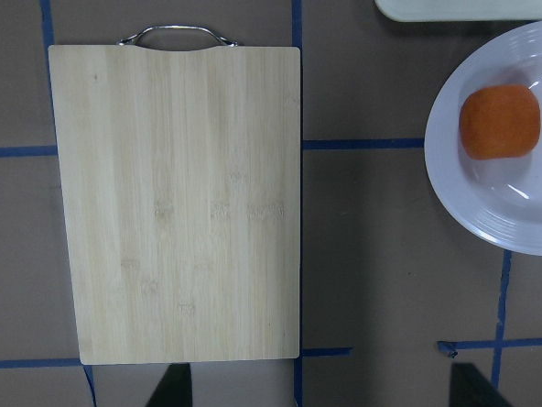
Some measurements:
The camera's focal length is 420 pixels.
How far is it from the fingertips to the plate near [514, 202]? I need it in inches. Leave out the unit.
15.8

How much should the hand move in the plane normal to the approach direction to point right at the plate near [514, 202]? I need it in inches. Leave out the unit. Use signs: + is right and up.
[9.5, 1.7]

